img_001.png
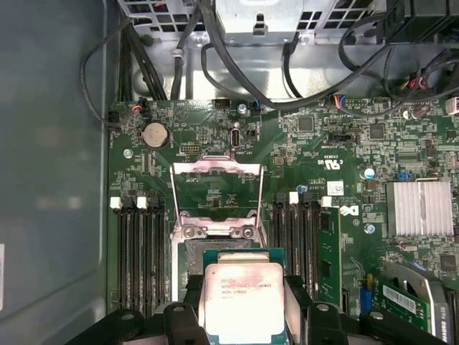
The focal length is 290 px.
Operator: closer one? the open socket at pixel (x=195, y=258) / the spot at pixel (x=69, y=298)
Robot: Of the two, the open socket at pixel (x=195, y=258) and the spot at pixel (x=69, y=298), the one nearest the camera is the spot at pixel (x=69, y=298).
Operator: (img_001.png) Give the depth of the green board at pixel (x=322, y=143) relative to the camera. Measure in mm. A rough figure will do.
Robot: The z-distance from the camera to the green board at pixel (x=322, y=143) is 232 mm.
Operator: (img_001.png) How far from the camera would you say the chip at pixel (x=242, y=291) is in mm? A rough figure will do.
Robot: The chip at pixel (x=242, y=291) appears at a camera distance of 153 mm.
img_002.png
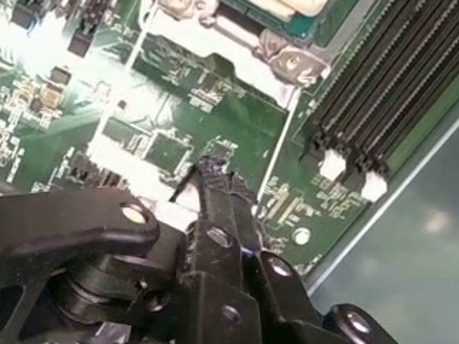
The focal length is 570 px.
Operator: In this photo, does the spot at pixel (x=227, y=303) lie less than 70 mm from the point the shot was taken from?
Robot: no
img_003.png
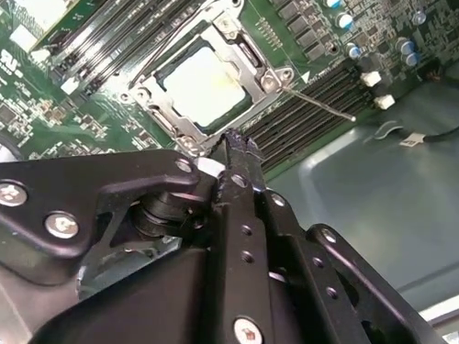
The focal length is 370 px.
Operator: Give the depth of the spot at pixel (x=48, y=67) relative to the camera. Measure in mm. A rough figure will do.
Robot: The depth of the spot at pixel (x=48, y=67) is 230 mm.
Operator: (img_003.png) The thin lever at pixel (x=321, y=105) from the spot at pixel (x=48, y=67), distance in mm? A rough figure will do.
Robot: Taking depth into account, the thin lever at pixel (x=321, y=105) and the spot at pixel (x=48, y=67) are 183 mm apart.
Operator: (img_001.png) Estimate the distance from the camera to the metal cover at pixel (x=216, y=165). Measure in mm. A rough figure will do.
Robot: Measured from the camera, the metal cover at pixel (x=216, y=165) is 230 mm away.
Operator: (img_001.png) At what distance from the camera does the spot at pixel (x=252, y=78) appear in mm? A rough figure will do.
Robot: The camera is separated from the spot at pixel (x=252, y=78) by 251 mm.
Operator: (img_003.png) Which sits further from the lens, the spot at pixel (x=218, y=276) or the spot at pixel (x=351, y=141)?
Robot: Depth comparison of the spot at pixel (x=351, y=141) and the spot at pixel (x=218, y=276): the farther is the spot at pixel (x=351, y=141).
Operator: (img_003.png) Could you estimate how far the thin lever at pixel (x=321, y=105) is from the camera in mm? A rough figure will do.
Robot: The camera sees the thin lever at pixel (x=321, y=105) at a depth of 253 mm.
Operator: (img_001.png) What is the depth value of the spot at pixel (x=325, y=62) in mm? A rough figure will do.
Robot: Measured from the camera, the spot at pixel (x=325, y=62) is 251 mm away.
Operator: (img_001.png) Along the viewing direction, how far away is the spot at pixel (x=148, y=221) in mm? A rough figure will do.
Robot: Seen from the camera, the spot at pixel (x=148, y=221) lies at a depth of 227 mm.
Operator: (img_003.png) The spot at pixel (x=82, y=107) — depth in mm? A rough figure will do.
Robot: Judging by eye, the spot at pixel (x=82, y=107) is 246 mm from the camera.
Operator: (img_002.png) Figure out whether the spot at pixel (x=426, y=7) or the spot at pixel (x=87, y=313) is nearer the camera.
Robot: Between the spot at pixel (x=87, y=313) and the spot at pixel (x=426, y=7), the one more in the foreground is the spot at pixel (x=87, y=313).
